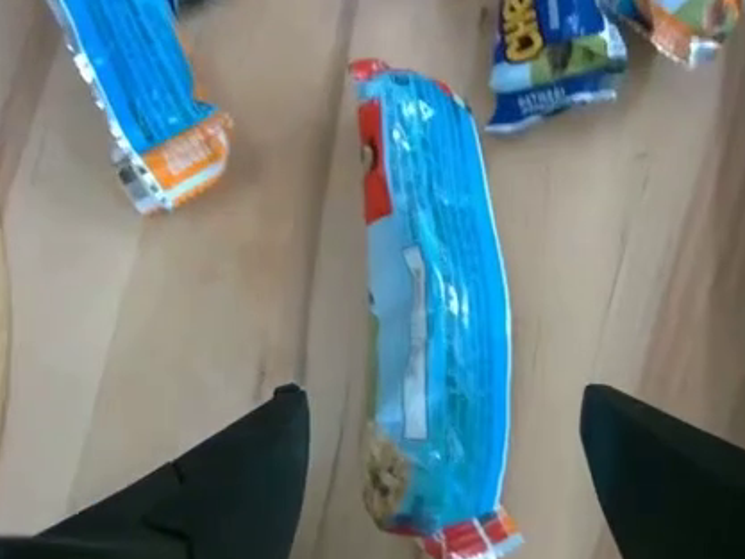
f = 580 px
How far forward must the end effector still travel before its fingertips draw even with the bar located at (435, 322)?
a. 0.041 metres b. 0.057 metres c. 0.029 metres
c.
